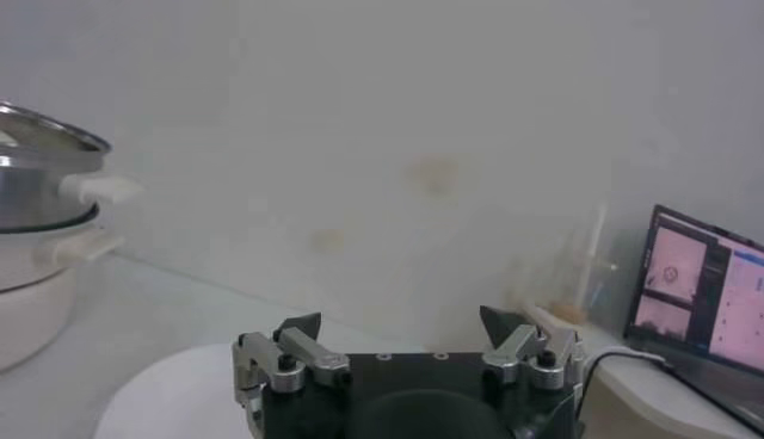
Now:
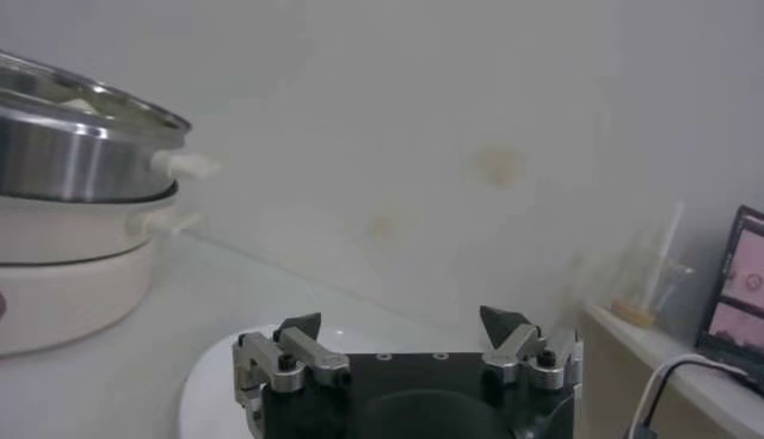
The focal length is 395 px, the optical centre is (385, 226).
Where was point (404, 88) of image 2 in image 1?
[339, 104]
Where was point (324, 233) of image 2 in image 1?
[266, 250]
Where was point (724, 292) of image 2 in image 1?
[645, 285]
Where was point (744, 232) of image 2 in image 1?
[660, 228]
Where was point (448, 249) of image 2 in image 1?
[391, 260]
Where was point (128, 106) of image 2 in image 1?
[39, 126]
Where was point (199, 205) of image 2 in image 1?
[133, 228]
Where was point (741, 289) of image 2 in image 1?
[660, 281]
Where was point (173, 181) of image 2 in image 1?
[92, 206]
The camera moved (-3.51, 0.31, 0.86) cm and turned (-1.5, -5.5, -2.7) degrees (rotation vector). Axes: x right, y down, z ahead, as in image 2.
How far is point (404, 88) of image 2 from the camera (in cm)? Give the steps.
Same point in image 1: (339, 104)
Lens distortion: small
With the camera's turn undone = (339, 104) rotated by (1.5, 5.5, 2.7) degrees = (383, 92)
Disparity in x = 383 - 404 = -21 px
Pixels from centre = 383 - 385 = -2 px
Depth = (focal length * move right - pixels from centre * move ahead) / disparity = (395 * (-3.51) - (-2) * 0.86) / (-21) = (-1386.45 - (-1.72)) / (-21) = -1384.73 / (-21) = 65.9 cm
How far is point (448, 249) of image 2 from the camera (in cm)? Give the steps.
Same point in image 1: (391, 260)
Lens distortion: small
With the camera's turn undone = (391, 260) rotated by (1.5, 5.5, 2.7) degrees = (428, 251)
Disparity in x = 428 - 448 = -20 px
Pixels from centre = 428 - 385 = 43 px
Depth = (focal length * move right - pixels from centre * move ahead) / disparity = (395 * (-3.51) - 43 * 0.86) / (-20) = (-1386.45 - 36.98) / (-20) = -1423.43 / (-20) = 71.2 cm
